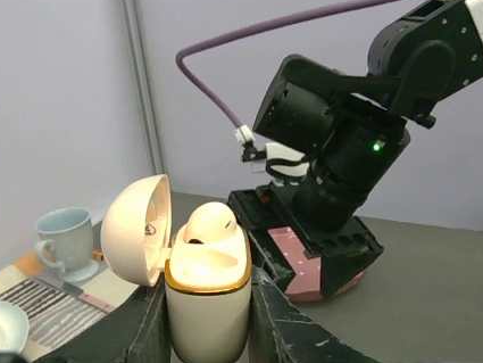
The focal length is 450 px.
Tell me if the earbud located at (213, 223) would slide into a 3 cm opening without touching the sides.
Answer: yes
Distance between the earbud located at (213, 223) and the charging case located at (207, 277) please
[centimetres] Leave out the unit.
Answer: 2.5
